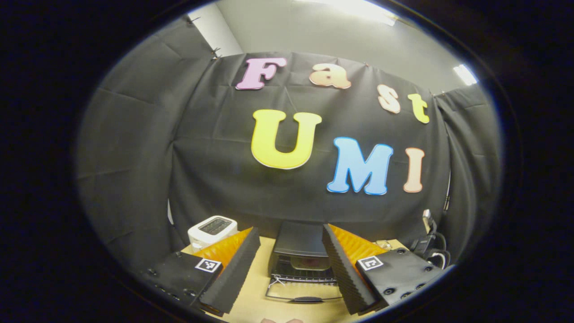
what is distance of the point at (350, 121) to the camera

0.420 m.

what is distance of the point at (249, 88) to the camera

0.456 m.

what is distance of the point at (309, 200) to the camera

0.409 m.

what is distance of the point at (389, 180) to the camera

0.387 m.

what is distance of the point at (164, 157) to the camera

0.387 m.

what is distance of the point at (270, 225) to the camera

0.427 m.

Need depth of the point at (216, 246) from the camera.

0.087 m.

